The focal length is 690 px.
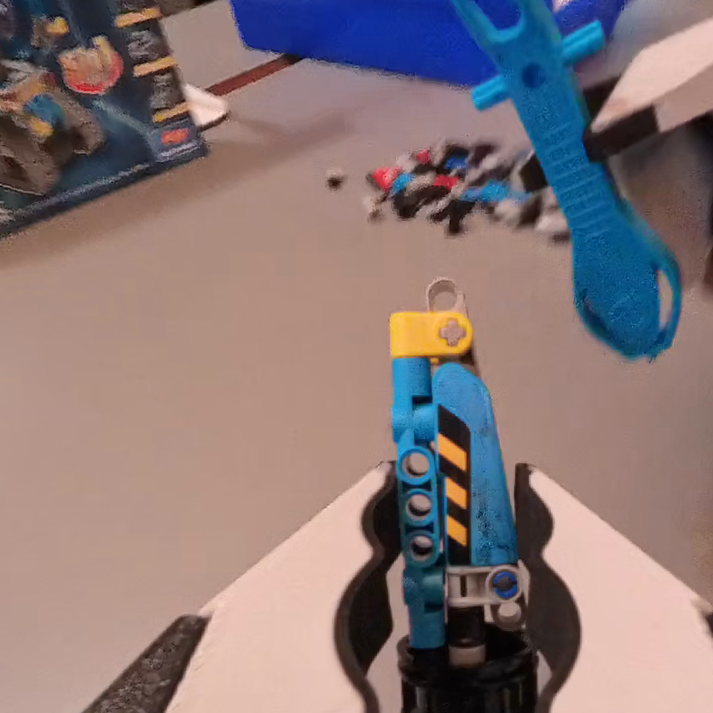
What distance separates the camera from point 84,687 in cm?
20.6

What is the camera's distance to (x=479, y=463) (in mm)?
126

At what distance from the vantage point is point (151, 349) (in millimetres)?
347

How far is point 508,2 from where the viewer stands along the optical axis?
1.719 ft

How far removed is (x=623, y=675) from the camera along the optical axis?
0.238 ft

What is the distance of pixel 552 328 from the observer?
33.1 centimetres

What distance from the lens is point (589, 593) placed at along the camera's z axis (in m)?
0.088

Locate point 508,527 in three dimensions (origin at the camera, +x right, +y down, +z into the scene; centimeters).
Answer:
(3.0, 3.3, 12.5)

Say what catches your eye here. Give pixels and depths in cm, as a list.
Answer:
- grey table (95, 430): 30.4 cm

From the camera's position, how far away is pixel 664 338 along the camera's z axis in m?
0.175

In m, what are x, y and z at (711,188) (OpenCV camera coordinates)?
(0.107, -0.048, 0.209)
